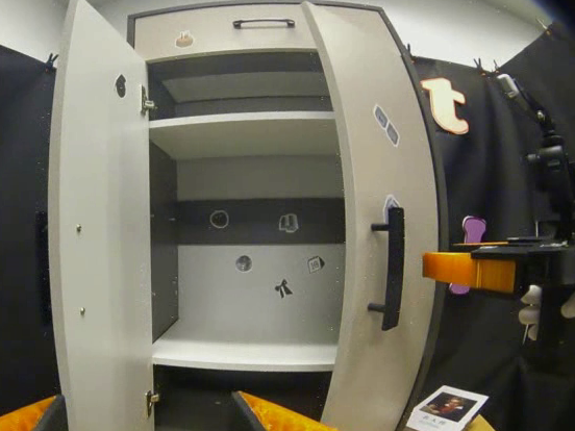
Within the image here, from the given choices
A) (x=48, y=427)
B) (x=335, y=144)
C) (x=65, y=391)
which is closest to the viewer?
(x=48, y=427)

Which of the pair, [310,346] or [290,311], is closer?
[310,346]

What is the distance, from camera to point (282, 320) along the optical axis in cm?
77.6

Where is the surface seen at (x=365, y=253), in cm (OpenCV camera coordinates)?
(8.5, 4.2, 35.2)

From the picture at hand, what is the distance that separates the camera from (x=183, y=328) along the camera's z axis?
0.668 m

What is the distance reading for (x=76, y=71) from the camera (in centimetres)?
29.0

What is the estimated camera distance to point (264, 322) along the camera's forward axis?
2.530ft

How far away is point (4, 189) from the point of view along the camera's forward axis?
76.0 cm

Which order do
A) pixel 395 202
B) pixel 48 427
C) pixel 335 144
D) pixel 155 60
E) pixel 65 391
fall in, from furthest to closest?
1. pixel 335 144
2. pixel 155 60
3. pixel 395 202
4. pixel 65 391
5. pixel 48 427

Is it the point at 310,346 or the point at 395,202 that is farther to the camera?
the point at 310,346

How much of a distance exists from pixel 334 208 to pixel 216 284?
1.143 ft

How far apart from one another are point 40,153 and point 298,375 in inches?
44.62

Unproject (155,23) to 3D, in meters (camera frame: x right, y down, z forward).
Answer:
(-0.205, -0.437, 0.526)

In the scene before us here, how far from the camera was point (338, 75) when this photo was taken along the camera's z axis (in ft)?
1.219

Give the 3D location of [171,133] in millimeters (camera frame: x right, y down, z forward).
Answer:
(-196, -170, 562)

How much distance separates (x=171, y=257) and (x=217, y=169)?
0.259 m

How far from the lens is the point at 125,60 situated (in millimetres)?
428

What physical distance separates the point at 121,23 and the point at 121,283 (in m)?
1.738

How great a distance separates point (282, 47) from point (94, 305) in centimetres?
55.0

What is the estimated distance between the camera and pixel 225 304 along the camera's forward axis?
76.5 cm

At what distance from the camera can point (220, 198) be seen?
778 mm

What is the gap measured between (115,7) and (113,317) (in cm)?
193.5

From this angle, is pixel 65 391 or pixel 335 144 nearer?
pixel 65 391
